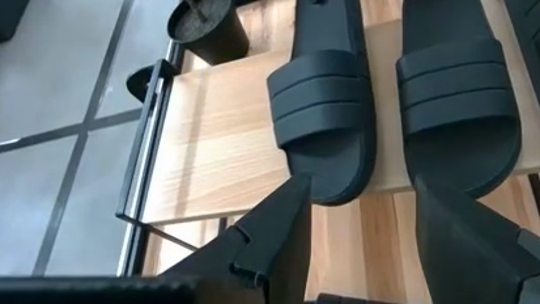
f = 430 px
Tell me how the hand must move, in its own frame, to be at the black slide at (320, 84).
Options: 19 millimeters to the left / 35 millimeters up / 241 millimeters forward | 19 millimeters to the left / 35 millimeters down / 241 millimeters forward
19 millimeters to the left / 35 millimeters down / 241 millimeters forward
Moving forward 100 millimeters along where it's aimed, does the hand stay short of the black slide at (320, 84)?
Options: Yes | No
Yes
